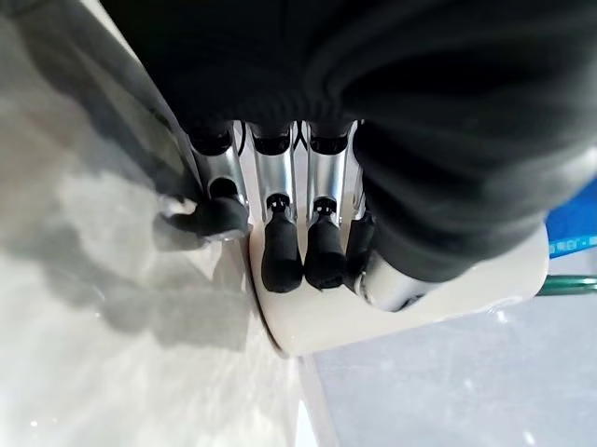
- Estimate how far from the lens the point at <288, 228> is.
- 13.6 cm.
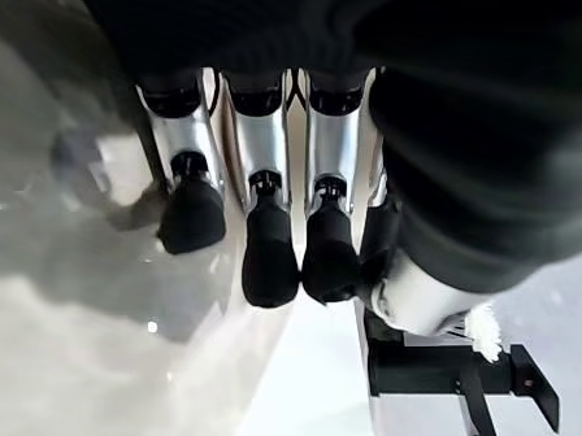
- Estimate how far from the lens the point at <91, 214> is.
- 11.7 cm.
